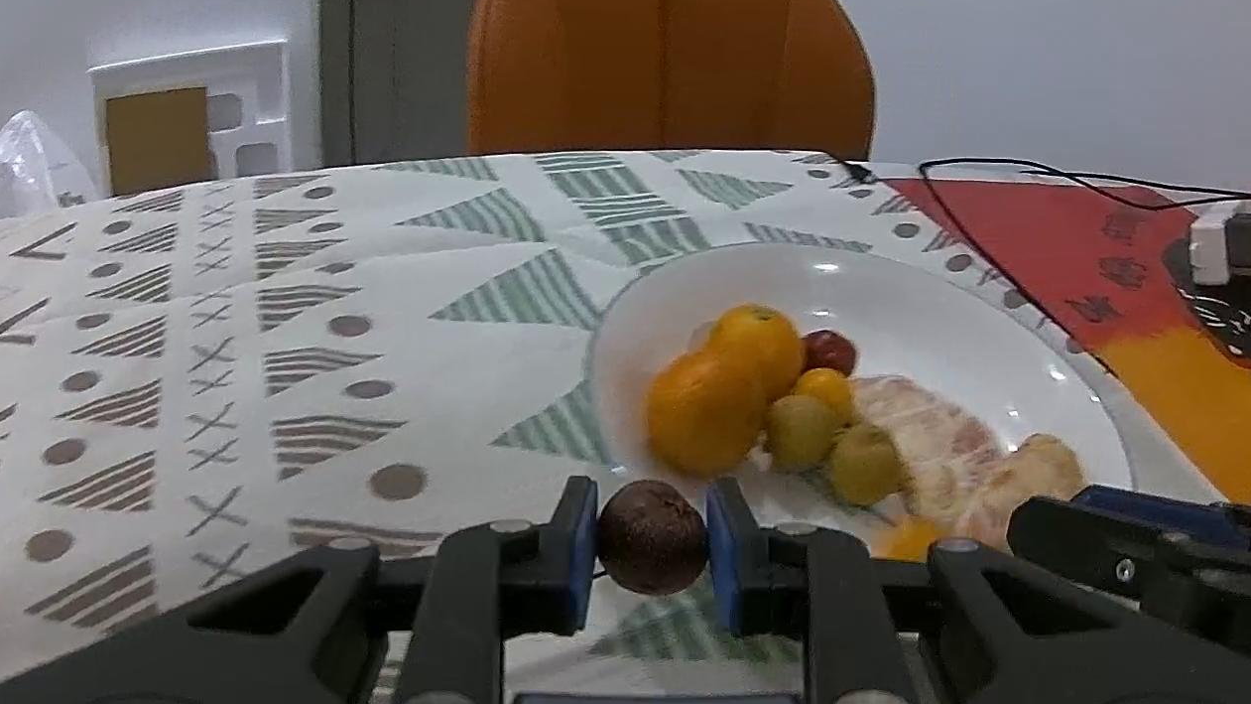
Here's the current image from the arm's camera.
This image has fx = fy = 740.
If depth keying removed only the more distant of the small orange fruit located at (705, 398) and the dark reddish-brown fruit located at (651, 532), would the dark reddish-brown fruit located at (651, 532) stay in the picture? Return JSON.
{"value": "yes"}
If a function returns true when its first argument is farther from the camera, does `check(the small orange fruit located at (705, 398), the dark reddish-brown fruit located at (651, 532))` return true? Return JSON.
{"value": "yes"}
